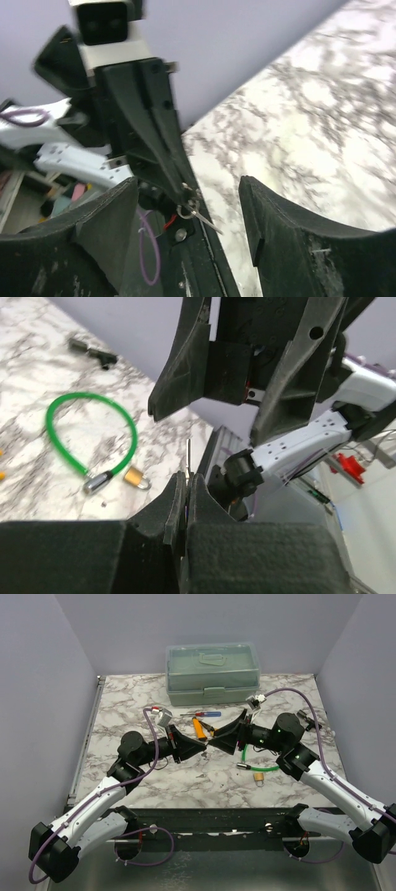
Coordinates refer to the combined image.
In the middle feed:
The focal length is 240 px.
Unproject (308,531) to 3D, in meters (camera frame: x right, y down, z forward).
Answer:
(0.015, 0.012, 0.034)

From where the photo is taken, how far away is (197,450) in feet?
2.244

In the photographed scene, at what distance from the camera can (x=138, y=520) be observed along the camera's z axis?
78mm

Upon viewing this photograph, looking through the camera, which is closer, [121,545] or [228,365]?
[121,545]

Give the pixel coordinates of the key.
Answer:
(188, 459)

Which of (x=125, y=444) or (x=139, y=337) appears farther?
(x=139, y=337)

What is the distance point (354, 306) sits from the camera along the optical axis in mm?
237

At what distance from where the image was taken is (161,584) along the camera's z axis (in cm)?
6.7

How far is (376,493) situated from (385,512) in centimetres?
28.5

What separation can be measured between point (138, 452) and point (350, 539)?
2598 mm

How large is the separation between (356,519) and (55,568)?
3011mm

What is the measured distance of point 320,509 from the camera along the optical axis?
0.906 meters

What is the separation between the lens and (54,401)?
0.489m

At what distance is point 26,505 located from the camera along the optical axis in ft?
1.156

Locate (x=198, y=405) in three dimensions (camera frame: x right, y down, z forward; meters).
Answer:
(-0.006, -0.146, 0.817)

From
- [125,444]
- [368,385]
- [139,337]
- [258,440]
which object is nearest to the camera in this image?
[258,440]

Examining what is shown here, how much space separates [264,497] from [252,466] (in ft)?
0.876

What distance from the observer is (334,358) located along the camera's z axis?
0.284 m
